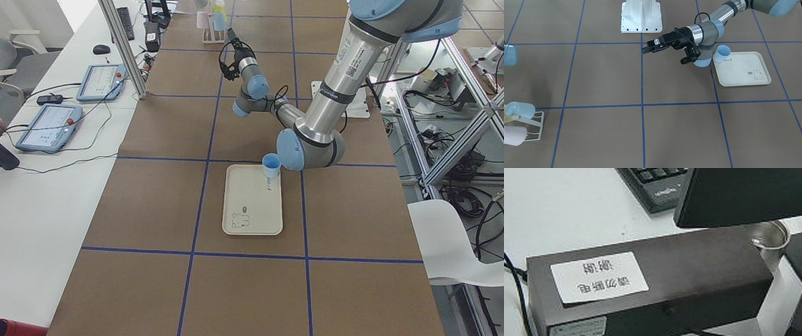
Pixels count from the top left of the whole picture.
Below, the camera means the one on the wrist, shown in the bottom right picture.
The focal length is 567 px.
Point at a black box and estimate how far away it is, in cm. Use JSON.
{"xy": [687, 294], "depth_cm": 53.3}
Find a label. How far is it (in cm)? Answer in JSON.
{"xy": [601, 282], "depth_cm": 52.2}
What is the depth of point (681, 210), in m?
0.475
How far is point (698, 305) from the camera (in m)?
0.551
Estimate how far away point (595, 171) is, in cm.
71.8
